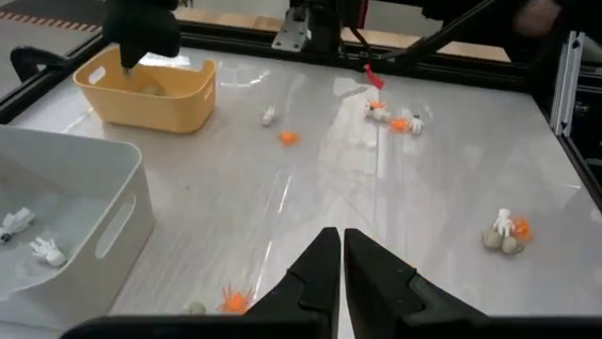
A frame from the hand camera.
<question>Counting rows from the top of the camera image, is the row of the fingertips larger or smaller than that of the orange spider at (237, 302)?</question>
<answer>The row number is smaller for the fingertips.</answer>
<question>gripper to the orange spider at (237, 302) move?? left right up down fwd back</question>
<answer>Head 0.071 m left, 0.135 m down and 0.138 m forward.</answer>
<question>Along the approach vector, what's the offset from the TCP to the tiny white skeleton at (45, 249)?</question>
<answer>0.158 m ahead.</answer>
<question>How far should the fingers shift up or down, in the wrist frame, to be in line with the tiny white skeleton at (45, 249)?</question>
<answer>0.098 m down in the wrist view.</answer>
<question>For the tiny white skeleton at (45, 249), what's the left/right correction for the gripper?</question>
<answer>I'd say 0.237 m left.</answer>
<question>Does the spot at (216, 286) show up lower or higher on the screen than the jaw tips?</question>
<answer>In the picture, the spot at (216, 286) appears lower than the jaw tips.</answer>
